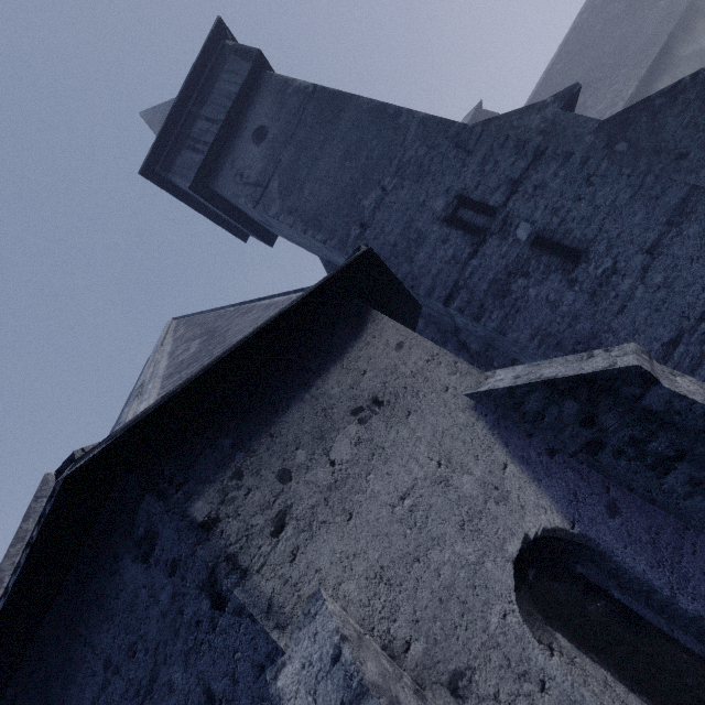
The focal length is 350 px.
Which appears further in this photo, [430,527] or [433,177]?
[433,177]

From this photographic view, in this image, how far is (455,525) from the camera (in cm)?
319

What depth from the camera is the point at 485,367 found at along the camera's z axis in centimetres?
873

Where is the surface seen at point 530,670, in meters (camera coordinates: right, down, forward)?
(1.31, 2.34, 2.59)

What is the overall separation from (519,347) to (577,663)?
4.81m

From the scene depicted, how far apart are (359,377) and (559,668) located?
2.94 metres

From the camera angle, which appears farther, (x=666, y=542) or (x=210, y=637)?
(x=666, y=542)

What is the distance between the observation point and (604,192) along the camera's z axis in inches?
234

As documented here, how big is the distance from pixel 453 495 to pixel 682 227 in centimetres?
576

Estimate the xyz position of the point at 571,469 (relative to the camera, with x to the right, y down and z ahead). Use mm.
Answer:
(2200, 1180, 3547)

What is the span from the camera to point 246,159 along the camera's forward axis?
900 centimetres

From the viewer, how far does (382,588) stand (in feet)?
9.43

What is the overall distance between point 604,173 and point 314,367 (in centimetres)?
598

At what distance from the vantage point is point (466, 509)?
10.8 feet

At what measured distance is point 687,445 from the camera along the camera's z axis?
3.09 m

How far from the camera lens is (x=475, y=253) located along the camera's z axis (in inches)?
261

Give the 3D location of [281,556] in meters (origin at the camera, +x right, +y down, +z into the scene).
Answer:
(-0.60, 1.73, 2.99)

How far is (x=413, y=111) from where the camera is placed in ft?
24.3

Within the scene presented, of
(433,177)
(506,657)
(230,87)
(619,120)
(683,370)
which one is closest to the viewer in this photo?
(506,657)

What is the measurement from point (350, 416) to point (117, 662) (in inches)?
120

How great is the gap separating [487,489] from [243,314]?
14.4 ft

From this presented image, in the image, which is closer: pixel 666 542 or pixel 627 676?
pixel 627 676

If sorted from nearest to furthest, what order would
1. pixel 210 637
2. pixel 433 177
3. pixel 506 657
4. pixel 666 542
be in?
pixel 506 657, pixel 210 637, pixel 666 542, pixel 433 177
